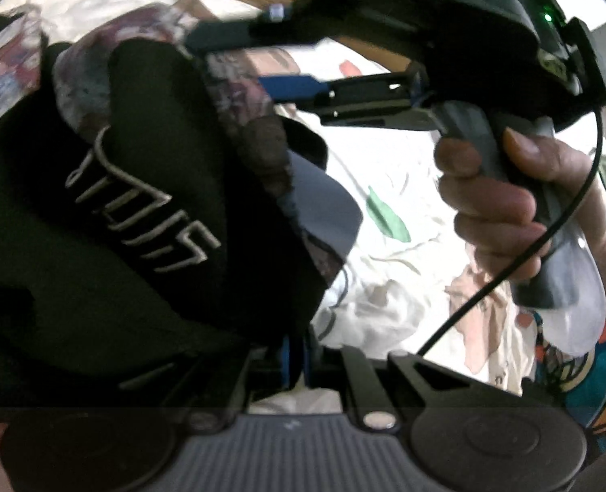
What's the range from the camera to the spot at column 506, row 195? 0.105 m.
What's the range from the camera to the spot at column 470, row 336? 0.323 m.
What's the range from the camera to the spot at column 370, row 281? 0.246 m.
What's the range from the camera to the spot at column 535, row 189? 0.107 m.
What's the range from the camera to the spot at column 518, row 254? 0.112 m.
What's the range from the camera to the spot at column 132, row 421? 0.054 m.
